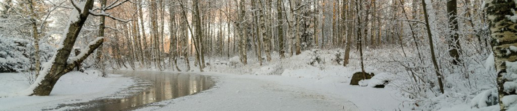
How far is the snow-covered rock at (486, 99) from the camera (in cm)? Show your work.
Endpoints: (470, 102), (498, 96)
Real span ≈ 29.8 cm
Span in pixels = sqrt((498 - 470)^2 + (102 - 96)^2) = 29 px
Focal length ≈ 250 px
Depth = focal length * real span / span in pixels = 250 * 29.8 / 29 = 256.9 cm
